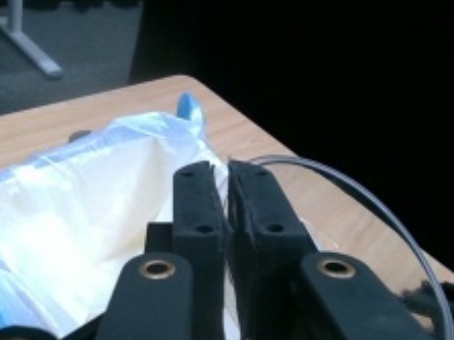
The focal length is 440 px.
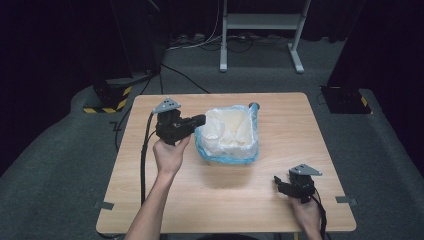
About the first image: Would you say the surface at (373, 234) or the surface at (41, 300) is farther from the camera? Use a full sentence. Ranking the surface at (373, 234) and the surface at (41, 300) by depth, the farther comes out as the surface at (373, 234).
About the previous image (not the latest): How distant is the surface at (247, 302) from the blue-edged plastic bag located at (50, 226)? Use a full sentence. The actual distance between the blue-edged plastic bag located at (50, 226) and the surface at (247, 302) is close to 0.211 m.
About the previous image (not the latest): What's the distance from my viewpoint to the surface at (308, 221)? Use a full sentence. The distance from the camera to the surface at (308, 221) comes out to 0.532 m.
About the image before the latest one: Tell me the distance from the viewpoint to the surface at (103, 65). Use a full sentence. The range from the camera to the surface at (103, 65) is 1.922 m.
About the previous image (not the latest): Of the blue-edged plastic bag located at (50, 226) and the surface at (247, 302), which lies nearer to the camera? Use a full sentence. Checking the blue-edged plastic bag located at (50, 226) against the surface at (247, 302), the one with less depth is the surface at (247, 302).
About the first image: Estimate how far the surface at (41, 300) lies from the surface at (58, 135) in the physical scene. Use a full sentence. A straight line from the surface at (58, 135) to the surface at (41, 300) would be 0.339 m long.
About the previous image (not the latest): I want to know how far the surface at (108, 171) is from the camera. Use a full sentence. Relative to the camera, the surface at (108, 171) sits at a depth of 0.290 m.
